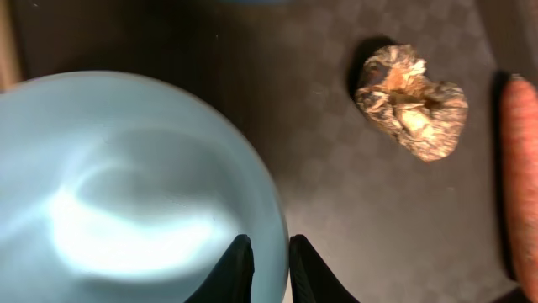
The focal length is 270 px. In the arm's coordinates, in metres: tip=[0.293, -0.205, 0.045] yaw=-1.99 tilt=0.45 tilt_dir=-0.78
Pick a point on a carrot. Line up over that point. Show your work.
Carrot: at (519, 99)
Spot straight below the gripper: (253, 211)
Error right in the image ≈ 0.148 m
Error up in the image ≈ 0.061 m
Image right, in the arm's axes = (cos(yaw), sin(yaw)) = (cos(-1.99), sin(-1.99)) = (-0.407, -0.913)
Image up, in the arm's axes = (-sin(yaw), cos(yaw)) = (0.913, -0.407)
Move = error right × image right + error up × image up = 0.148 × (-0.407, -0.913) + 0.061 × (0.913, -0.407) = (-0.005, -0.160) m
Goal = tip + move = (0.293, -0.205) + (-0.005, -0.160) = (0.288, -0.365) m
Length of the move = √((-0.005)² + (-0.160)²) = 0.160 m
Already lined up (within 0.02 m)? 0.160 ≥ 0.02, so no
